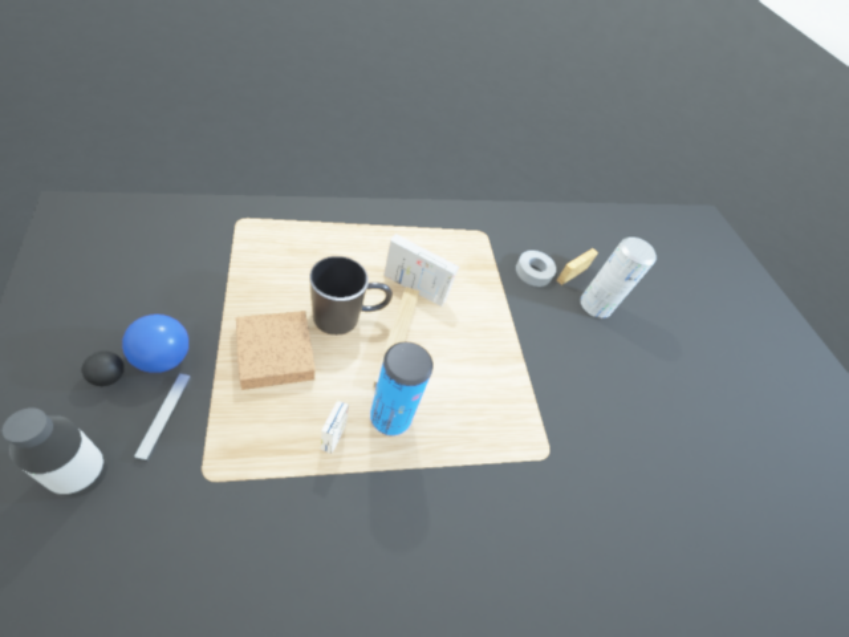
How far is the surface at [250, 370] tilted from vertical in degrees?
89
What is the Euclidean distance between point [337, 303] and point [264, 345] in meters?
0.104
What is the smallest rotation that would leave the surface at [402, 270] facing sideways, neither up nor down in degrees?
0
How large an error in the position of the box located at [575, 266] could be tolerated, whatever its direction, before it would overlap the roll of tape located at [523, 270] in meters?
0.010
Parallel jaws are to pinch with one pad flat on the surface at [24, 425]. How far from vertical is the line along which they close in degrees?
0
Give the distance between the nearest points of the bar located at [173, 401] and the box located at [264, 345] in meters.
0.055
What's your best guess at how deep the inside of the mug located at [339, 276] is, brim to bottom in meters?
0.080
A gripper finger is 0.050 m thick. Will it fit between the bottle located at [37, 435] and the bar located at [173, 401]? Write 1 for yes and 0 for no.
0
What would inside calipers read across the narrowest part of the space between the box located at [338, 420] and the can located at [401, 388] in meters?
0.030
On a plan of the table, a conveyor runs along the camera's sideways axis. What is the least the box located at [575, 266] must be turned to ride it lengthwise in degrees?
40
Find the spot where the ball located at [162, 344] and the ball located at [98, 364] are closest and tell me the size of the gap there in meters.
0.007
